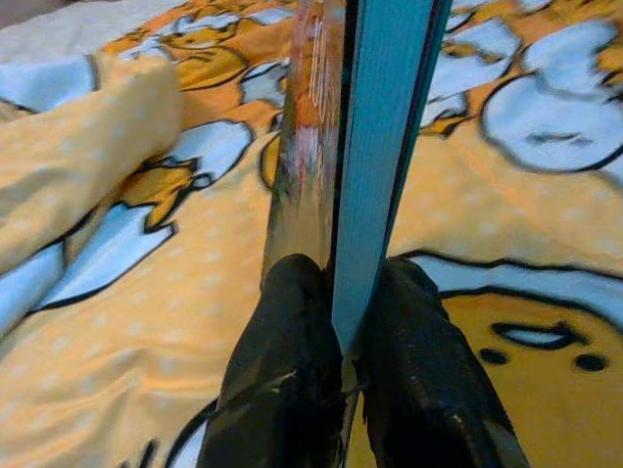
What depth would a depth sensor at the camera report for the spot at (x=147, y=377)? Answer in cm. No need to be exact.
22 centimeters

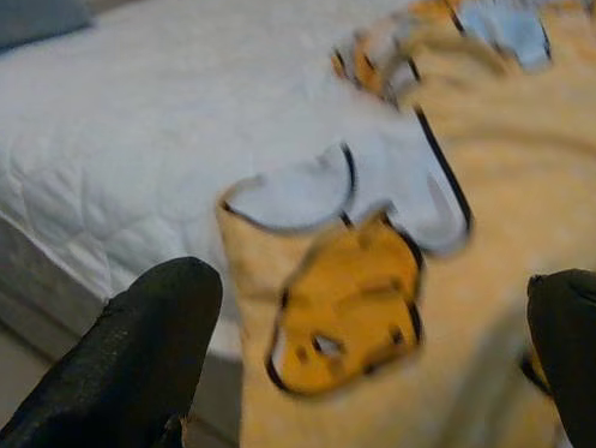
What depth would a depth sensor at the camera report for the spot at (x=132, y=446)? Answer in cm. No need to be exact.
7 centimeters

